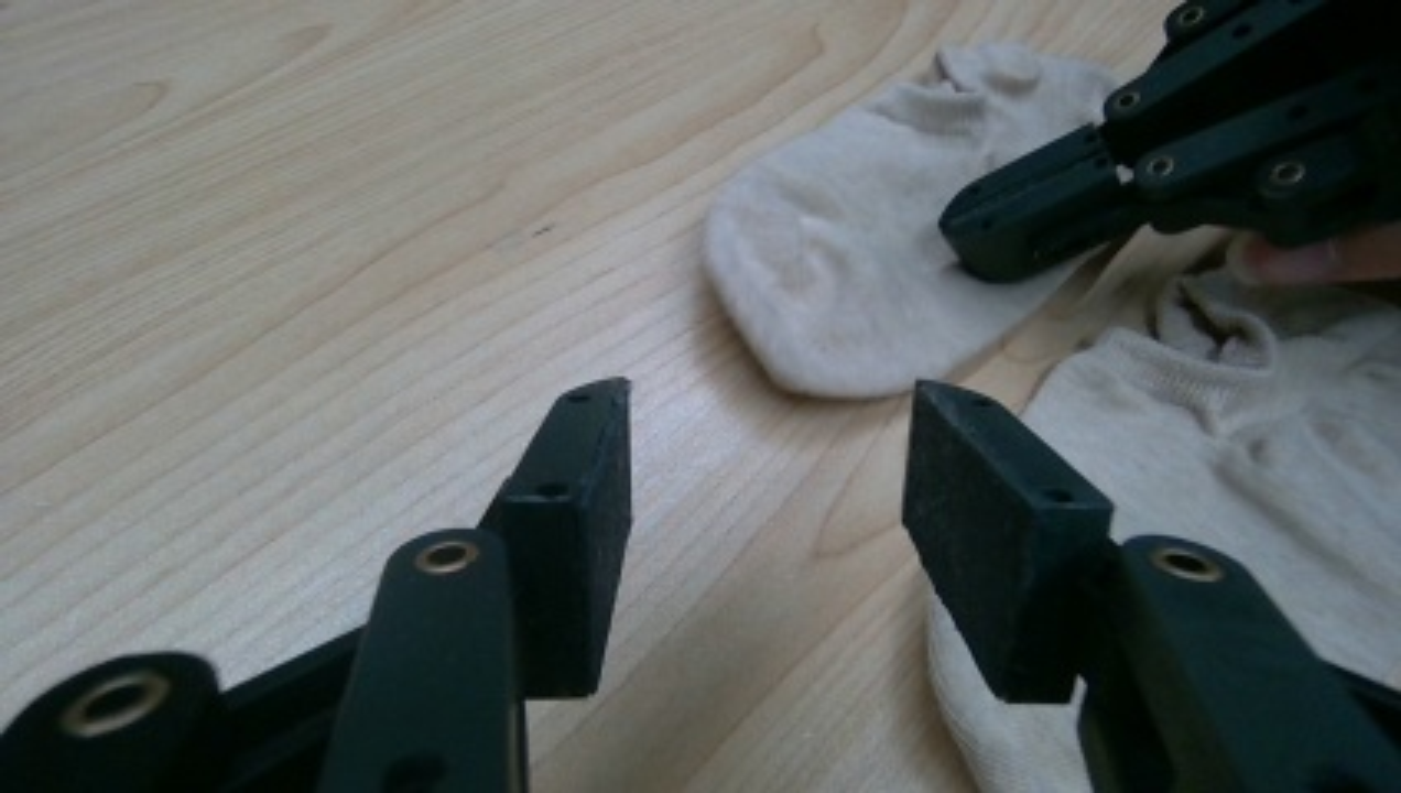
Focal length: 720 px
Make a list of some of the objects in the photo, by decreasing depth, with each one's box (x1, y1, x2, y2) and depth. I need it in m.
beige sock: [704, 43, 1114, 396], 0.185 m
beige sock: [928, 271, 1401, 793], 0.165 m

